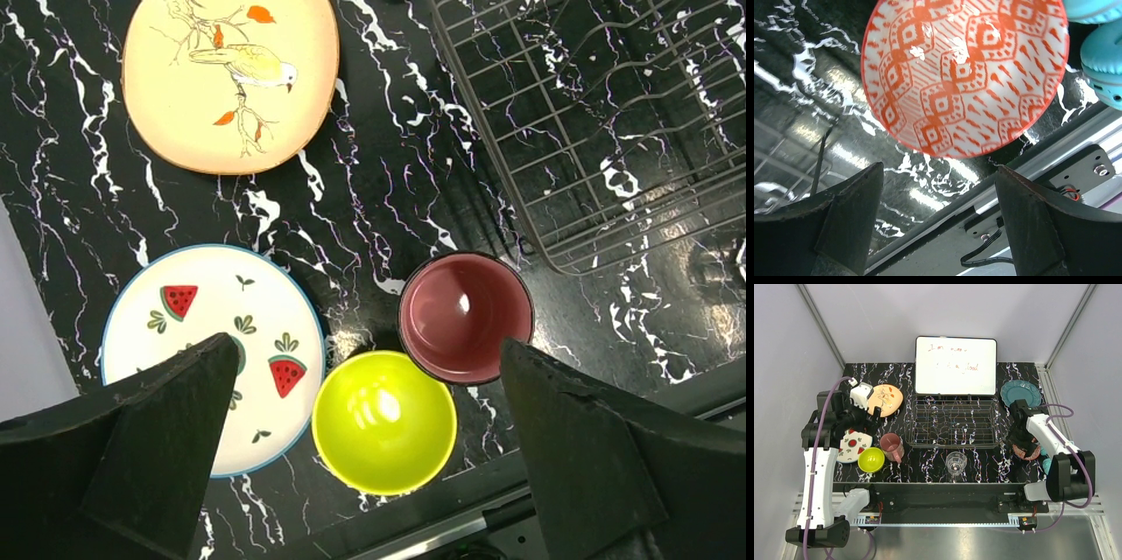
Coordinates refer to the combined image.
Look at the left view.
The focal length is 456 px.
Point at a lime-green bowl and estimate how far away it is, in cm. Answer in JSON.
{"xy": [385, 421], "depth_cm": 38.7}
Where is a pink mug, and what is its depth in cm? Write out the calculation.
Location: (467, 318)
Edge pixels: (399, 318), (532, 318)
Span in the image = 532 - 399 = 133 px
Physical span ≈ 8.4 cm
Depth = focal length * physical span / span in the image = 456 * 8.4 / 133 = 28.8 cm
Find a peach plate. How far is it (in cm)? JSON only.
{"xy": [231, 76], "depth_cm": 41.5}
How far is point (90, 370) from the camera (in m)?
0.43
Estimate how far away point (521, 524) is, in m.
0.39
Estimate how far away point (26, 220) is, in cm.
43.8
